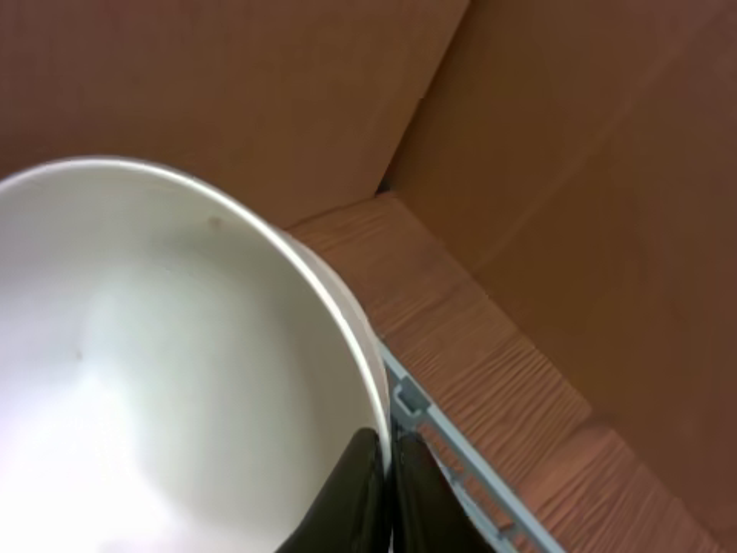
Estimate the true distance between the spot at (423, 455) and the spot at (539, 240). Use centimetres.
49.4

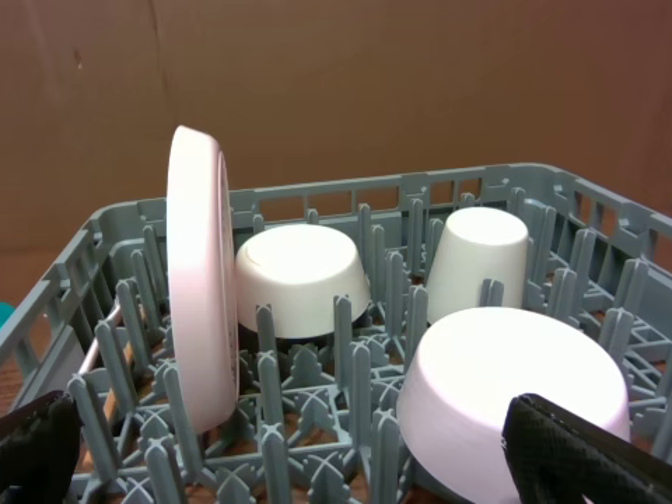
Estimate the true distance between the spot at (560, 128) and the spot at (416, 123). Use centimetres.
18.1

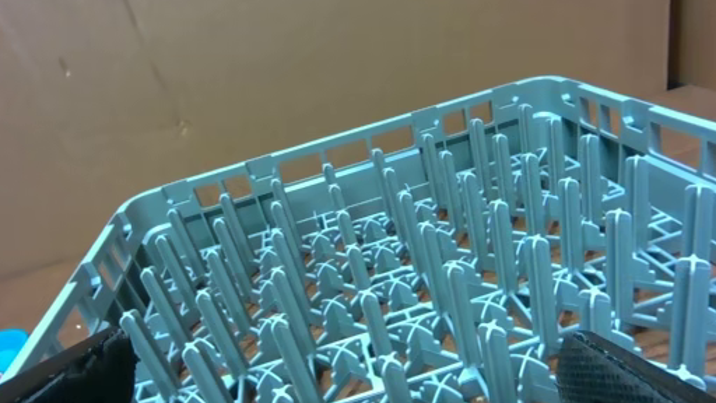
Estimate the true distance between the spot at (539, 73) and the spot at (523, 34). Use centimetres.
5.8

